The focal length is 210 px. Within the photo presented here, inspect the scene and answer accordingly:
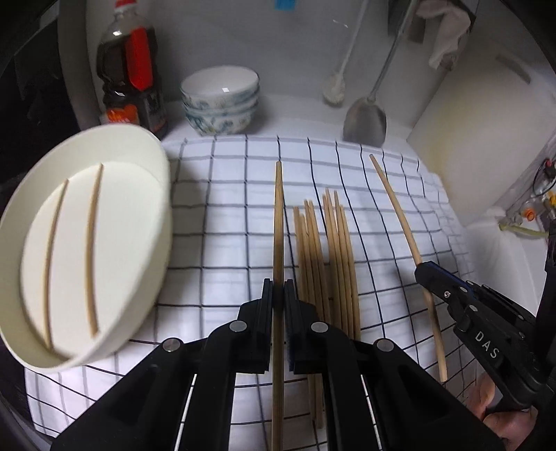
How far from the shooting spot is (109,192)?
0.201 metres

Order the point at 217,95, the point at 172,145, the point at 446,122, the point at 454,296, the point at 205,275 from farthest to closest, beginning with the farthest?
the point at 446,122
the point at 172,145
the point at 217,95
the point at 205,275
the point at 454,296

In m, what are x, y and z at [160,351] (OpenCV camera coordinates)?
(-0.043, 0.044, 0.061)

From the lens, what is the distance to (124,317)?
10.5cm

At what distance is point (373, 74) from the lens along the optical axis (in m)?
0.304

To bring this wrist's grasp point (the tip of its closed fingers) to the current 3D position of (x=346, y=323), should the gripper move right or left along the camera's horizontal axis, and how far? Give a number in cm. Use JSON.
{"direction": "right", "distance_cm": 7.1}

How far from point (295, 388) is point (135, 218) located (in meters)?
0.235

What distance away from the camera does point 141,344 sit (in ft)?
0.496

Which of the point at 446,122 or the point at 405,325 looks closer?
the point at 405,325

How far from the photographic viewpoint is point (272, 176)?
283 mm

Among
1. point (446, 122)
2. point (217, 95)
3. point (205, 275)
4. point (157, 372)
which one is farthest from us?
point (446, 122)

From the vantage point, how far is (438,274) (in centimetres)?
13.1

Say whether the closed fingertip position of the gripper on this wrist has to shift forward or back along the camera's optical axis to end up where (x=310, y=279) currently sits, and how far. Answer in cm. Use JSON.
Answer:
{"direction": "forward", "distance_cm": 8.7}

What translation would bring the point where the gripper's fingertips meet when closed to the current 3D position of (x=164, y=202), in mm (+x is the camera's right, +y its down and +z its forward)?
(-84, -57, 12)

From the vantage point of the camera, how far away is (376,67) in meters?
0.289

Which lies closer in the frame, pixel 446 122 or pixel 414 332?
pixel 414 332

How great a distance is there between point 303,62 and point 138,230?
0.371 metres

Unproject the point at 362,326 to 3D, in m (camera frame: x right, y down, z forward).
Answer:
(0.091, 0.101, 0.201)

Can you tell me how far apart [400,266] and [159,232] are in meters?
0.276

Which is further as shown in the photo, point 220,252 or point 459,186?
point 459,186

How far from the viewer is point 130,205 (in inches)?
7.81

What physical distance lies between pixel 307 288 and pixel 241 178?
0.161m

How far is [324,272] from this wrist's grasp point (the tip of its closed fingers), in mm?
107

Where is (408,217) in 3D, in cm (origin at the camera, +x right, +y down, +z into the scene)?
(21.0, -2.5, 29.7)

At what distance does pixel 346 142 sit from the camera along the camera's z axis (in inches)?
12.73

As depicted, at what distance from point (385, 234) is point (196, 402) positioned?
0.290 meters

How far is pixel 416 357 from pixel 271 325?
0.748 feet
